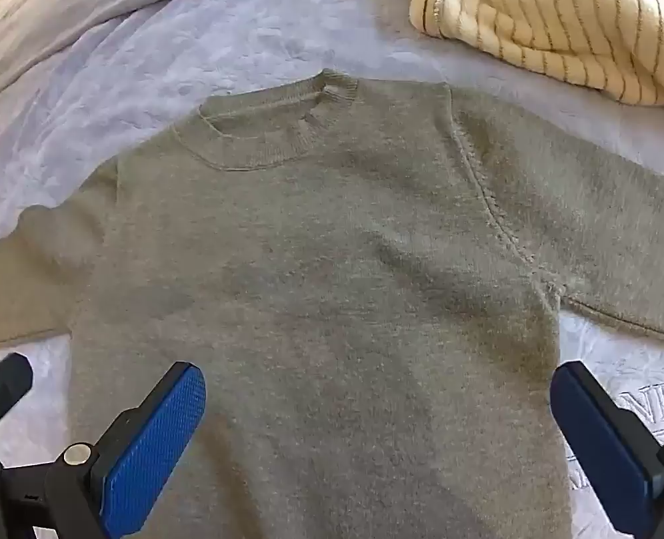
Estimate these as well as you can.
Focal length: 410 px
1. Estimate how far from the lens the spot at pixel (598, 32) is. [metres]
0.259 metres.
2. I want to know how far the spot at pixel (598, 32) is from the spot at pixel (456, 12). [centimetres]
13.5 centimetres.
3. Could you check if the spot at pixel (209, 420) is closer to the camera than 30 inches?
Yep.
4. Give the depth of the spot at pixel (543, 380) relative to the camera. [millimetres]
245 millimetres.
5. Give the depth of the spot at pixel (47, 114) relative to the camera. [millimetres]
491 millimetres.
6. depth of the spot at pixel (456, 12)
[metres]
0.322 metres.
